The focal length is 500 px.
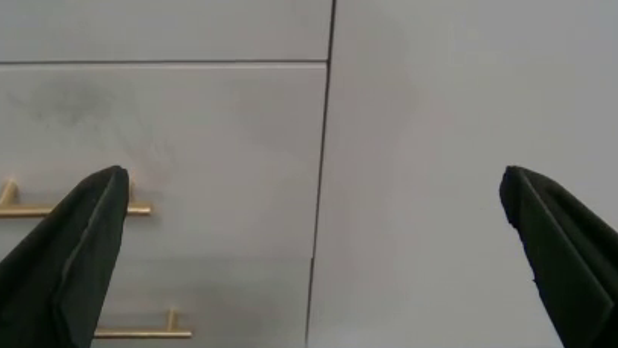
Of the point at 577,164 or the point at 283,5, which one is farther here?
the point at 577,164

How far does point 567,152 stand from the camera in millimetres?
391

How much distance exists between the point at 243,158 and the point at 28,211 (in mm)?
174

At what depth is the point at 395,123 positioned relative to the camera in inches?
14.21

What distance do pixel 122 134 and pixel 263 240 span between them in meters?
0.18

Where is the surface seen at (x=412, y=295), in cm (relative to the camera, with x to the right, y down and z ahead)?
(11.9, 14.2, 58.0)

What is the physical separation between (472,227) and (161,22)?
331 millimetres

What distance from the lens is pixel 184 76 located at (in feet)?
1.03

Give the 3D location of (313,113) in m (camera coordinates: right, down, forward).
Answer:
(0.002, -0.042, 0.346)

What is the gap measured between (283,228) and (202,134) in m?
0.14

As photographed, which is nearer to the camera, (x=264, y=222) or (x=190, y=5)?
(x=190, y=5)

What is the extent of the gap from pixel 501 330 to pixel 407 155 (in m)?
0.40

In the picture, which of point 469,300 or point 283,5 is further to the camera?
point 469,300

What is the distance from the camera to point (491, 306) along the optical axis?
0.61 metres

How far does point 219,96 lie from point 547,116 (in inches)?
9.02

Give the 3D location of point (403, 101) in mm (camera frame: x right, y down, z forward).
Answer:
(63, -49, 344)

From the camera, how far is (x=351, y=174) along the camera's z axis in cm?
40.2

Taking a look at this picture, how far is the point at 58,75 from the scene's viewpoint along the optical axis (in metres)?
0.30

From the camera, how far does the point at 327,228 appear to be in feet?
1.51

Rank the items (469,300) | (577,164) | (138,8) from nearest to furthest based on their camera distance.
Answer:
(138,8), (577,164), (469,300)

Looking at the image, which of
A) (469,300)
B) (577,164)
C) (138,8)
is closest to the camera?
(138,8)

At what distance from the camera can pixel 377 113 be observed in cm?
35.2

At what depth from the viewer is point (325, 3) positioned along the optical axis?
0.941ft
